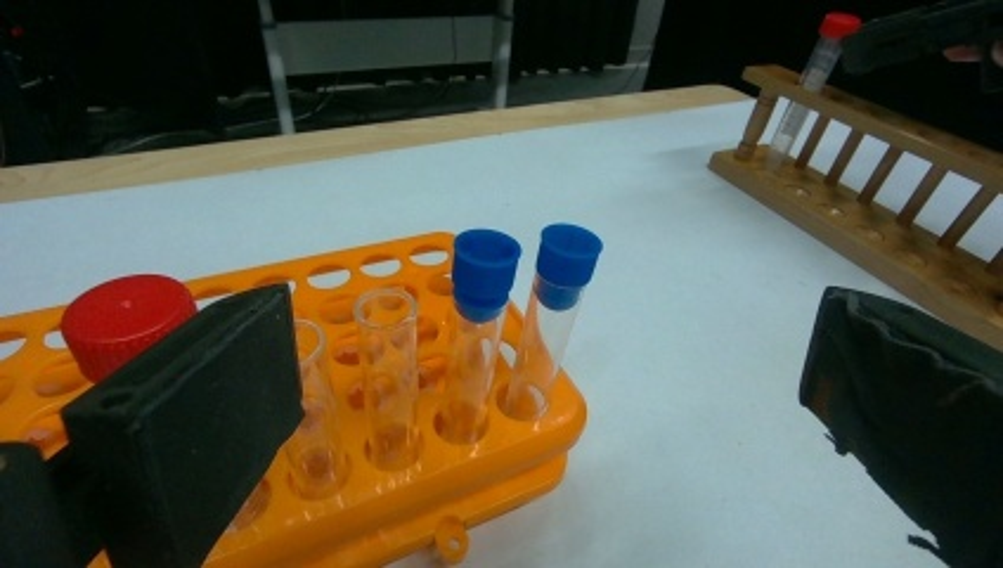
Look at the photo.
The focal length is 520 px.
<question>Which is horizontally closer to the right edge of the image, the red cap at (126, 313) or the blue-capped tube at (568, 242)?
(1) the blue-capped tube (2) the red cap</question>
<answer>1</answer>
<question>If the red cap at (126, 313) were turned to face toward the blue-capped tube, which way would it face in the image, right or left?
(1) right (2) left</question>
<answer>1</answer>
